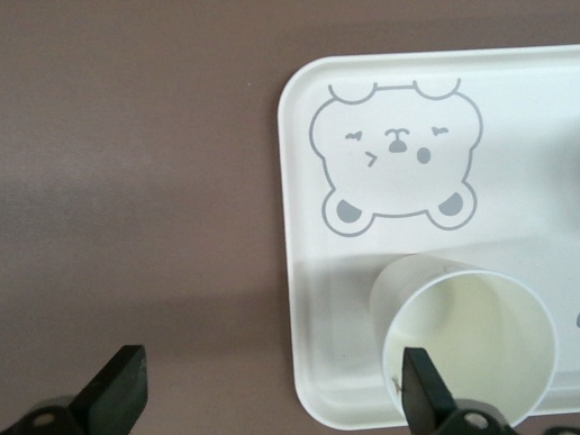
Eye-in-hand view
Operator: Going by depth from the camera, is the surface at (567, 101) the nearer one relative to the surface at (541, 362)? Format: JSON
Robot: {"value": false}
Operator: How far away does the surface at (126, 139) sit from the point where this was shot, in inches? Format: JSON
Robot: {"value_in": 10.2}
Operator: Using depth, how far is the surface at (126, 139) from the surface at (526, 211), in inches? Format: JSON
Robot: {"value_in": 9.7}
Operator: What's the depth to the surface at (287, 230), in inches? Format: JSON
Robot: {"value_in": 10.1}
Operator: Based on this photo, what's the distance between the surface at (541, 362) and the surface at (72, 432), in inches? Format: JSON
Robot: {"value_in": 7.5}
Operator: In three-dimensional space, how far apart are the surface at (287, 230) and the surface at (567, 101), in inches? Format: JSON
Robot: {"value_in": 7.3}
